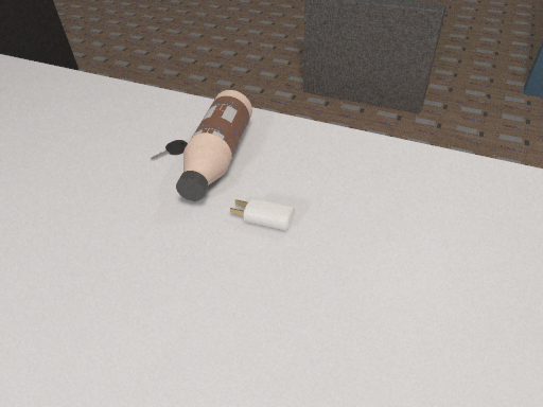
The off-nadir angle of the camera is 47°.
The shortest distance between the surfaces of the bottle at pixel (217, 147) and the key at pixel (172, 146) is 23 millimetres.
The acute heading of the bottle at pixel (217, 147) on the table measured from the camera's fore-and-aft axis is 14°.
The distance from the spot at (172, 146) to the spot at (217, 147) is 101 millimetres.
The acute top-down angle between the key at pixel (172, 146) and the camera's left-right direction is 61°.
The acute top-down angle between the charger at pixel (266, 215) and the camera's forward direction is 69°.
